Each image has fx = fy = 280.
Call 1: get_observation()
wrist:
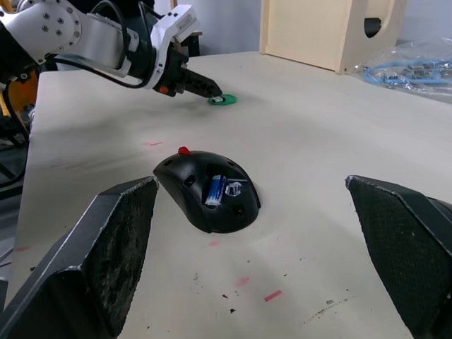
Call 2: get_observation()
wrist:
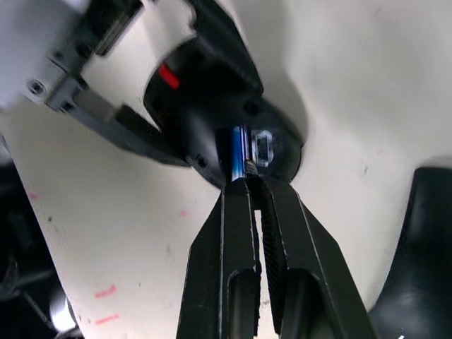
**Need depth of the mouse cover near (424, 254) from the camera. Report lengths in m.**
0.14

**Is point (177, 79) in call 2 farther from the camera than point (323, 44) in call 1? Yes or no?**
No.

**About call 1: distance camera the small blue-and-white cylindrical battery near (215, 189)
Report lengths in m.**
0.21

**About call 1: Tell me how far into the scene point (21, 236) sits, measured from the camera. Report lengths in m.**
0.20

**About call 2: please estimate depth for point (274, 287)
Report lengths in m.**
0.07

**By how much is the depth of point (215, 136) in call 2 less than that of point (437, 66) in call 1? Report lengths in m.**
0.32

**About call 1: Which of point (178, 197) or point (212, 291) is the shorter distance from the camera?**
point (212, 291)

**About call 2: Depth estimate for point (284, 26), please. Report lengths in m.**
0.16

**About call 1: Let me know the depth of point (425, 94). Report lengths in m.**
0.45

